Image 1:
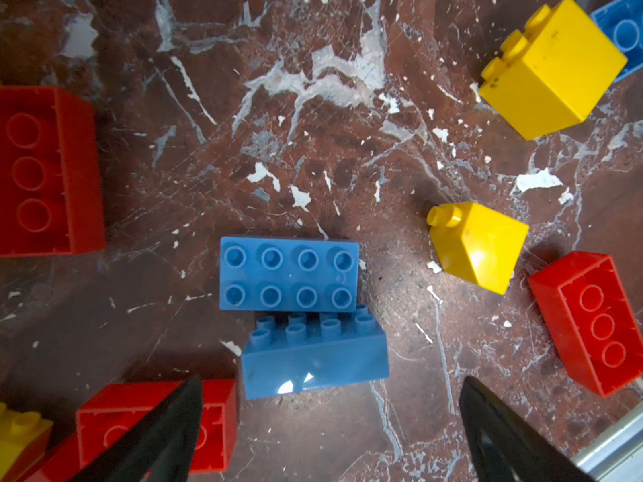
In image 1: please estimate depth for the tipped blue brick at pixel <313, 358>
About 0.118 metres.
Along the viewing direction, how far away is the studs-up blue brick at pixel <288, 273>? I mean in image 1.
Its depth is about 0.126 metres.
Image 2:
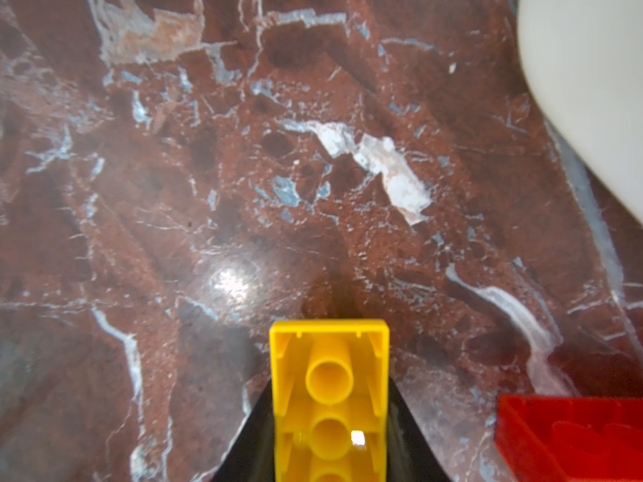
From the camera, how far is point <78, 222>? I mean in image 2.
I'd say 0.101 metres.
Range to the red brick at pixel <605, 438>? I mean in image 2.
Approximately 0.079 metres.
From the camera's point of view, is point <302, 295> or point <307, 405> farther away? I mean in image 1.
That's point <307, 405>.
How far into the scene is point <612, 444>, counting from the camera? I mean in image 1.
0.163 metres or so.
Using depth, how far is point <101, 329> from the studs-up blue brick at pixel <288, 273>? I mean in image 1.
approx 0.104 metres
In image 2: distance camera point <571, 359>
Around 0.092 metres.
